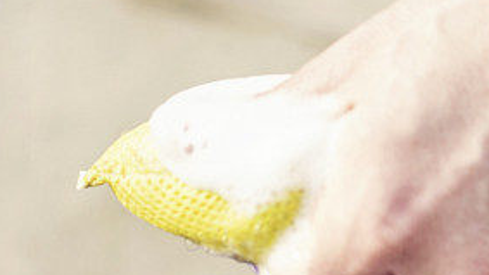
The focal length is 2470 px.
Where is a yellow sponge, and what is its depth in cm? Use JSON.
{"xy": [187, 201], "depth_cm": 95.7}
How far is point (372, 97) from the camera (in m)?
0.91
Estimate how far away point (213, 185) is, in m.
0.95
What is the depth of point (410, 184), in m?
0.90
